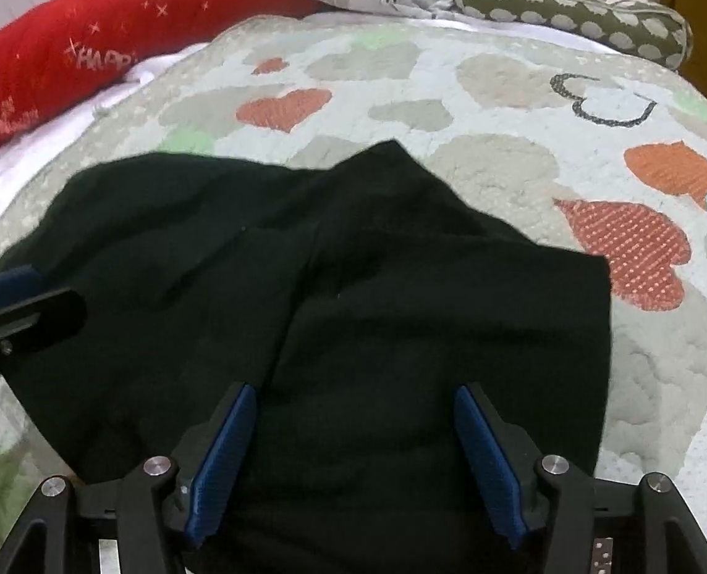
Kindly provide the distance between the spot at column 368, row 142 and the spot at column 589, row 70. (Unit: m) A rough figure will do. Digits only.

0.32

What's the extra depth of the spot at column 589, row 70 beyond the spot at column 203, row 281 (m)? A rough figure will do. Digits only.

0.16

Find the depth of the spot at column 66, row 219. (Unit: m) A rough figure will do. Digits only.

0.20

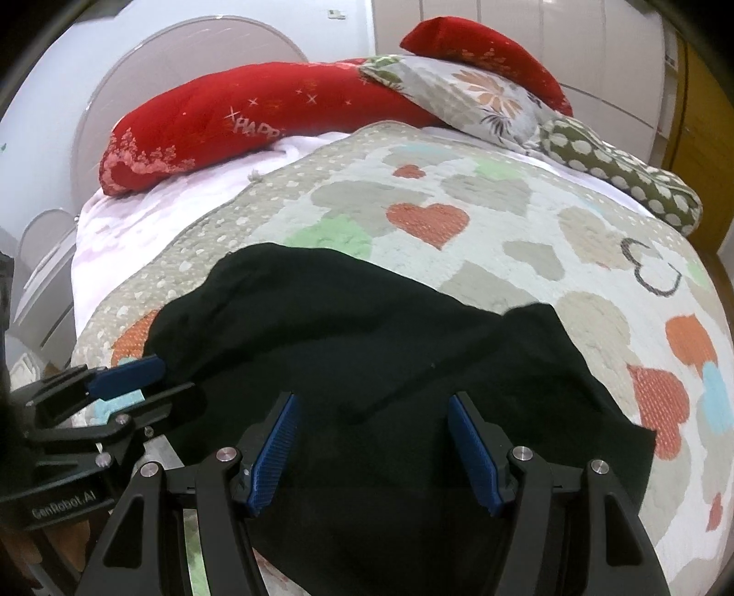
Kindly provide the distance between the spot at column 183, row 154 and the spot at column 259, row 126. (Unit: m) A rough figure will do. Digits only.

0.20

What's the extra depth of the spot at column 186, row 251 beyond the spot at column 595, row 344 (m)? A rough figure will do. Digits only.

0.11

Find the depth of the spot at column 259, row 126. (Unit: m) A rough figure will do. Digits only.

0.48

